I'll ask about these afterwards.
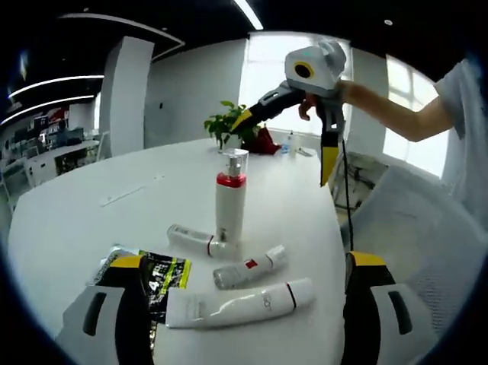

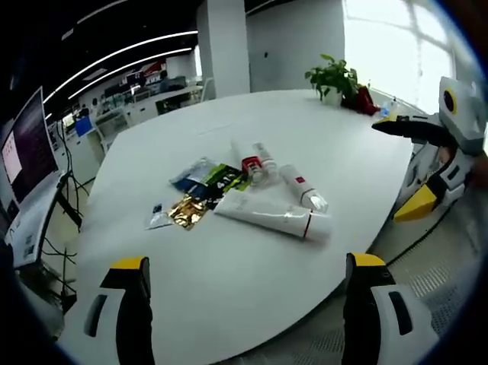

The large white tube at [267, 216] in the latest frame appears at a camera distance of 23.6 cm.
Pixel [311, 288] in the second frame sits 16.2 cm from the camera.
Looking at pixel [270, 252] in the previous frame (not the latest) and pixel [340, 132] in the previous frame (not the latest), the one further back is pixel [270, 252] in the previous frame (not the latest).
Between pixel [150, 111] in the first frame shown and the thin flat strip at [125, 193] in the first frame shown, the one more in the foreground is the thin flat strip at [125, 193] in the first frame shown.
